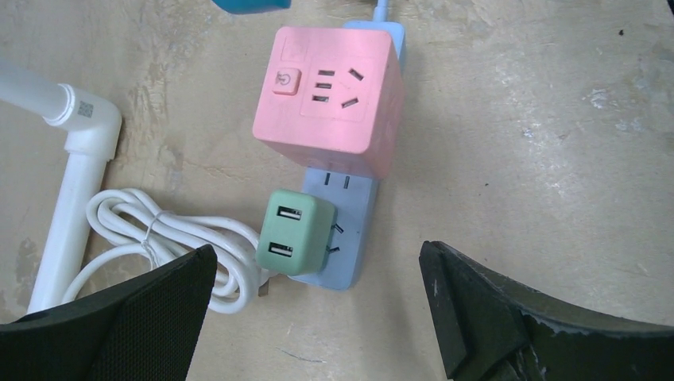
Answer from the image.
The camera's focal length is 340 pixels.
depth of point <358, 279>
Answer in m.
0.22m.
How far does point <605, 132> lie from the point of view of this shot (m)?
0.20m.
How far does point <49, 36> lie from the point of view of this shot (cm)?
34cm.
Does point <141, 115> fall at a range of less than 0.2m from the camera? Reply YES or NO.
NO.
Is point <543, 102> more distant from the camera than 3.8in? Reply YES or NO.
YES.
